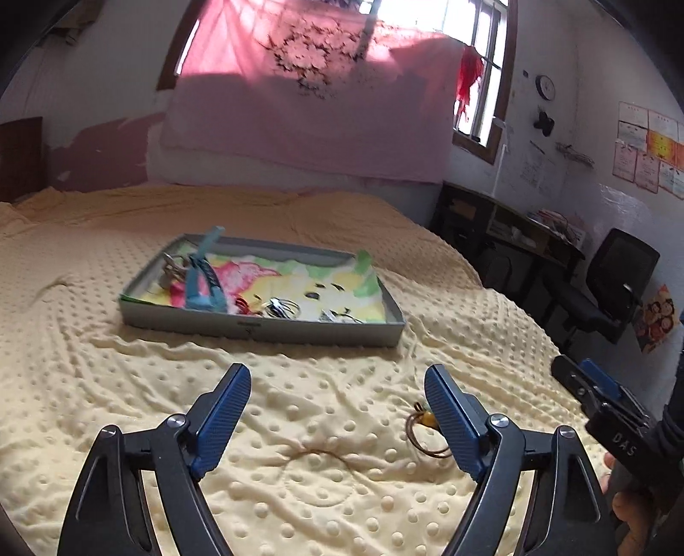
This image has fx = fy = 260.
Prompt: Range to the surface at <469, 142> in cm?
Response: approximately 110 centimetres

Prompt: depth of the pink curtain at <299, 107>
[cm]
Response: approximately 89 centimetres

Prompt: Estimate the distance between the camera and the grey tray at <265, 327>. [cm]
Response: approximately 26 centimetres

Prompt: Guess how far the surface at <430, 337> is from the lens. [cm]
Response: approximately 34 centimetres

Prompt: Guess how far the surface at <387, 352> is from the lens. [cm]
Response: approximately 31 centimetres

